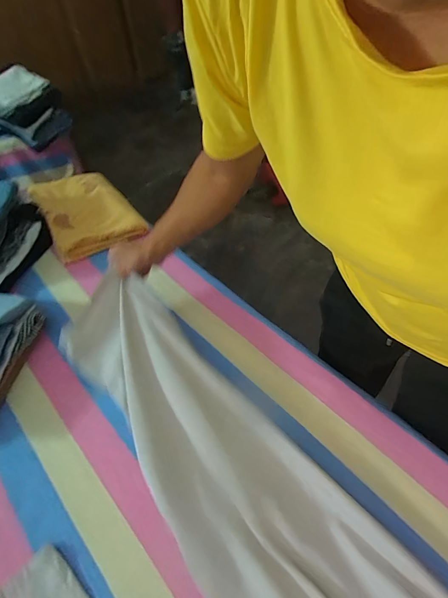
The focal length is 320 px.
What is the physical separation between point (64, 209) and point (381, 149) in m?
0.802

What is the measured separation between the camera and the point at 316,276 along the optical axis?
4.646ft

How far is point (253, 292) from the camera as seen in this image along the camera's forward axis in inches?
55.22

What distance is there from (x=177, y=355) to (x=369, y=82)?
0.451 meters

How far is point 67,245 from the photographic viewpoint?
2.383ft

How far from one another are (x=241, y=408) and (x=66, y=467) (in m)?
0.291

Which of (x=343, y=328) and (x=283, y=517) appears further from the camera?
(x=343, y=328)

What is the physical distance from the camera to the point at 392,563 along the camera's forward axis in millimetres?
395

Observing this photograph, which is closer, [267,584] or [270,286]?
[267,584]

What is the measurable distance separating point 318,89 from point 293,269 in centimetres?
126.7

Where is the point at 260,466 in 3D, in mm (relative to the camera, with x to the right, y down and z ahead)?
(53, 244, 468)

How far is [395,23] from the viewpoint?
0.490 feet

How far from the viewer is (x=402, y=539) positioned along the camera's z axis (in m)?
0.410

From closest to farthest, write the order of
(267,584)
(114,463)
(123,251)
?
1. (267,584)
2. (114,463)
3. (123,251)

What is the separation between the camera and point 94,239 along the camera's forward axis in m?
0.757

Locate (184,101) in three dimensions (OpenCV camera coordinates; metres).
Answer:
(-0.286, -1.423, 2.313)

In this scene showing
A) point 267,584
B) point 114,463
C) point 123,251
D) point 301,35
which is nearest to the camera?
point 301,35

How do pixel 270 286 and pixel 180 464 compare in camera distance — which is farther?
pixel 270 286

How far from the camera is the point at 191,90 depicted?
2.398 meters

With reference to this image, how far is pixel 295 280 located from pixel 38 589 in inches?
48.83

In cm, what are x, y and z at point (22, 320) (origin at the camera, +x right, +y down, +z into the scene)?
(-37.0, 3.9, 59.0)

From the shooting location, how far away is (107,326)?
0.582m

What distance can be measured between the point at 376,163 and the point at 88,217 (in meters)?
0.752
